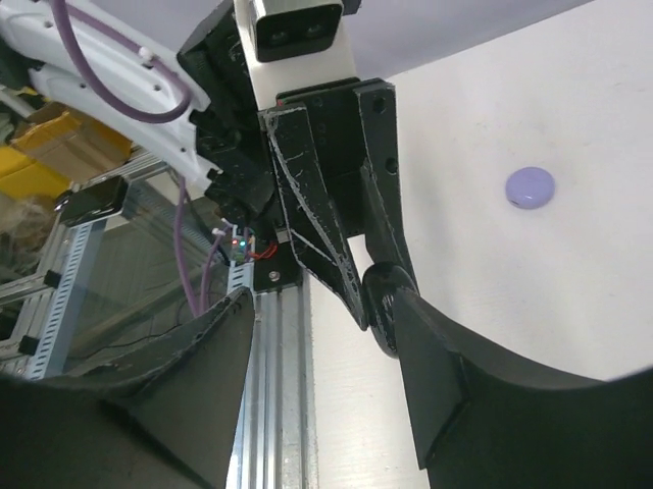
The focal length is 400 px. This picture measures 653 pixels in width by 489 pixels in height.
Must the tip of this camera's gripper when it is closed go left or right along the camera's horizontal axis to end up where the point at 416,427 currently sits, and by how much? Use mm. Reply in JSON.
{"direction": "right", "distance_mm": 27}

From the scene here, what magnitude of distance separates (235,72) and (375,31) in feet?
1.554

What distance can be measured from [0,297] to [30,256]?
1.546 meters

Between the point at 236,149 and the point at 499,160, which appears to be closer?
the point at 236,149

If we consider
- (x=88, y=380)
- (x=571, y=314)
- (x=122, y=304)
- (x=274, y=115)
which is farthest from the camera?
(x=122, y=304)

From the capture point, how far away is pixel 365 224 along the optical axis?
24.4 cm

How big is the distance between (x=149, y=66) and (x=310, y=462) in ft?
1.301

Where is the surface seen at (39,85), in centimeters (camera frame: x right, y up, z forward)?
(-28.2, 15.9, 38.3)

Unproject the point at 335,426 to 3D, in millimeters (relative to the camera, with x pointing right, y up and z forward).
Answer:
(7, -183, 403)

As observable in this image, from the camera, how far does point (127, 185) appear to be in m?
0.763

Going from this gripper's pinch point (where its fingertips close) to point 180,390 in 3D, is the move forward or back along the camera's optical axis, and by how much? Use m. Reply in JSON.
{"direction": "back", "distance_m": 0.075}

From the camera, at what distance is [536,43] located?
1.806 feet

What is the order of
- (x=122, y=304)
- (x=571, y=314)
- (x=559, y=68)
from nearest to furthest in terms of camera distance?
1. (x=571, y=314)
2. (x=559, y=68)
3. (x=122, y=304)

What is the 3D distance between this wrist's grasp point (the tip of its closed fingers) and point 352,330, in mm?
309

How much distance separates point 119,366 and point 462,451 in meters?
0.068

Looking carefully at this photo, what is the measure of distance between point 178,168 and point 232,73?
0.203 meters

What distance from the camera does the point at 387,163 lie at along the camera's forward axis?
0.219 meters

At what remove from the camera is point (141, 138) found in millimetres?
420

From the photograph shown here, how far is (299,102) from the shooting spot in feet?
0.684

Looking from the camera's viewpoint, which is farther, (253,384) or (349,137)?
(253,384)

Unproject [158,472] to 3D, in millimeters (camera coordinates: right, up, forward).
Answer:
(-31, -41, 71)

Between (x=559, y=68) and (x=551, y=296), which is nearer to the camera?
(x=551, y=296)

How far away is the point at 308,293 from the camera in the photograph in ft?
1.626

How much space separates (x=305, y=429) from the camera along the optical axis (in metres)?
0.414

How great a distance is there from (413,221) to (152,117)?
1.001 feet

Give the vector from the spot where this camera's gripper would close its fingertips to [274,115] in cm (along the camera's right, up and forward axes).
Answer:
(-2.5, 8.4, 5.0)

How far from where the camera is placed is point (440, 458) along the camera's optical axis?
91 mm
